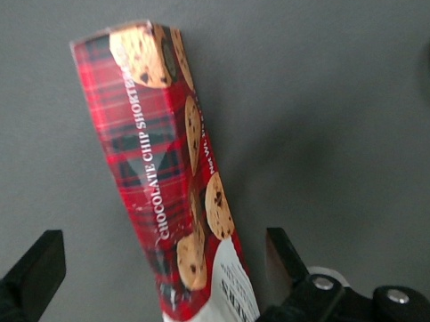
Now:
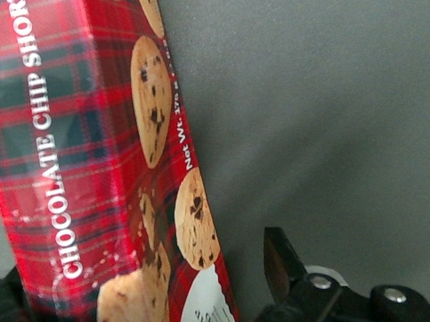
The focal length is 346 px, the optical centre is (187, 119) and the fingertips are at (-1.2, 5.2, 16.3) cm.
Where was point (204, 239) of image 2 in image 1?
[223, 220]
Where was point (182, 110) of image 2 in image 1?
[206, 134]
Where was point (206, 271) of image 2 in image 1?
[225, 241]
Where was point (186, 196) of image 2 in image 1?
[211, 191]
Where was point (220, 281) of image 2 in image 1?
[235, 248]
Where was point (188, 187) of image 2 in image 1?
[212, 185]
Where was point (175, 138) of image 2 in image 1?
[203, 153]
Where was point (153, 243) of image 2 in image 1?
[196, 220]
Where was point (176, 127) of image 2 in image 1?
[203, 146]
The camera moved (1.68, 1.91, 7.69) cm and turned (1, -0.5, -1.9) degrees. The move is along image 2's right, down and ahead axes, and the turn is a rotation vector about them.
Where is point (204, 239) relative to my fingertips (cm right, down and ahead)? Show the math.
Same point in image 1: (223, 220)
Lens distortion: small
Without the rotation = (223, 220) rotated by (-1, 0.5, 1.9) degrees = (223, 228)
Shift in x = 223 − 204 = 19 px
Pixels from centre = 223 − 187 = 36 px
Depth = (focal length × move right − pixels from centre × move ahead) ÷ shift = (346 × 1.68 − 36 × 7.69) ÷ 19 = (581.28 − 276.84) ÷ 19 = 304.44 ÷ 19 = 16.0 cm
Right of the camera = (x − centre x) × depth ÷ focal length = (204 − 187) × 16.0 ÷ 346 = 0.8 cm
Down from the camera = (y − centre y) × depth ÷ focal length = (239 − 119) × 16.0 ÷ 346 = 5.5 cm
From the fingertips = (right, down, depth) − fingertips = (0.8, 5.5, 16.0) − (-1.2, 5.2, 16.3) = (2.0, 0.3, -0.3) cm
Between the fingers? yes
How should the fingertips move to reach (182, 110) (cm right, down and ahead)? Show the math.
Same point in image 1: (206, 134)
Lens distortion: small
Without the rotation = (206, 134) rotated by (-1, 0.5, 1.9) degrees = (208, 141)
Shift in y = 141 − 110 = 31 px
Pixels from centre = 141 − 119 = 22 px
Depth = (focal length × move down − pixels from centre × move ahead) ÷ shift = (346 × 1.91 − 22 × 7.69) ÷ 31 = (660.86 − 169.18) ÷ 31 = 491.68 ÷ 31 = 15.9 cm
Right of the camera = (x − centre x) × depth ÷ focal length = (182 − 187) × 15.9 ÷ 346 = -0.2 cm
Down from the camera = (y − centre y) × depth ÷ focal length = (110 − 119) × 15.9 ÷ 346 = -0.4 cm
From the fingertips = (right, down, depth) − fingertips = (-0.2, -0.4, 15.9) − (-1.2, 5.2, 16.3) = (1.0, -5.6, -0.4) cm
Between the fingers? no
